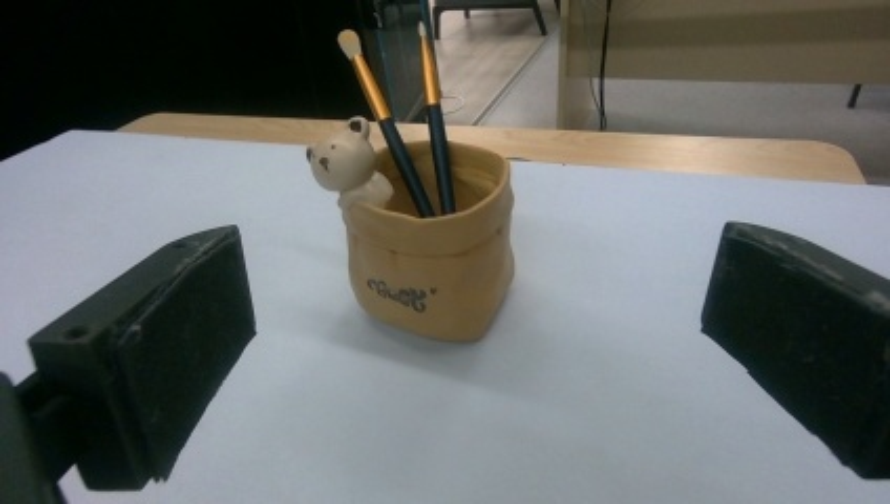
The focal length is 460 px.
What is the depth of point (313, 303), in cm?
26.2
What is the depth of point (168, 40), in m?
1.216
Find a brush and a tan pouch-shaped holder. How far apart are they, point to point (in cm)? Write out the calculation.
Brush: at (351, 45), depth ~ 22.5 cm
Tan pouch-shaped holder: at (431, 265), depth ~ 19.4 cm
Offset across the image ~ 11.6 cm
Depth offset = 22.5 - 19.4 = 3.1 cm
Total distance = sqrt(offset across the image**2 + depth offset**2) = sqrt(11.6**2 + 3.1**2) = 12.0 cm
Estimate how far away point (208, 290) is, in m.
0.076
